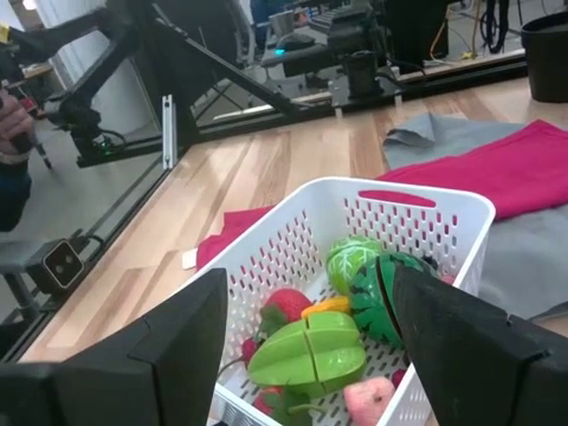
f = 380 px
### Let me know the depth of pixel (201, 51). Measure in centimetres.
70.0 cm

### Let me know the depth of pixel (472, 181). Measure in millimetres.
408 mm

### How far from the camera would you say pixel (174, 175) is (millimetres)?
666 mm

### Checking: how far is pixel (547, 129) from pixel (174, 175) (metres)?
0.543 m

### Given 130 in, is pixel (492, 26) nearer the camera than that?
yes

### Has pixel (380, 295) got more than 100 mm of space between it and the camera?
yes

